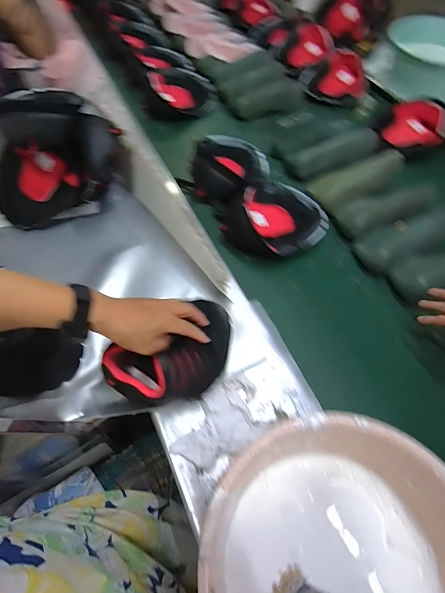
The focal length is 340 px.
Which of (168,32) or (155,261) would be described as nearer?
(155,261)

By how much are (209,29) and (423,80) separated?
2.422 ft

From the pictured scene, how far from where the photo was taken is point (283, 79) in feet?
3.53

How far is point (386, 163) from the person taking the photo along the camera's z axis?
0.89m

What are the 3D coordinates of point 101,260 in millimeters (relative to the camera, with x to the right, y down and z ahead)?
(-238, -69, 673)

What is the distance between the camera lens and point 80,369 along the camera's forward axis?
0.52 meters

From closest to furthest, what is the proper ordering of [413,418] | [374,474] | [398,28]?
[374,474], [413,418], [398,28]

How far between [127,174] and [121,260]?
0.802 feet

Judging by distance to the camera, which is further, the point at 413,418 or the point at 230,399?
the point at 413,418

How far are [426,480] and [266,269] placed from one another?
47.7cm

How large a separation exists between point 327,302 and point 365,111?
750 mm

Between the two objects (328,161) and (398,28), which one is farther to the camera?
(398,28)

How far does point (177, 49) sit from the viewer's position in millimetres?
1224

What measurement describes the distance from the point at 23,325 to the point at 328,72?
125.8cm

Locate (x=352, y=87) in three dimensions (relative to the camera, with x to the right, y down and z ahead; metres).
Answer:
(0.421, -0.679, 1.202)

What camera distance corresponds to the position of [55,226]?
0.72 meters

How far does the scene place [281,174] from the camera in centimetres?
92.3

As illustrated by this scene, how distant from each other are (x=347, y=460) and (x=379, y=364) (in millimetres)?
279

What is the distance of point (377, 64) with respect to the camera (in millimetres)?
1270

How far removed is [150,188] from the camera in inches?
28.74

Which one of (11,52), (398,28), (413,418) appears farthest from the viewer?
(398,28)

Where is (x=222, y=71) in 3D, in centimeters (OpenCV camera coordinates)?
(-0.4, -69.9, 113.7)

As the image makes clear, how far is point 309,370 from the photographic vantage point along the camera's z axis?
71.7 cm
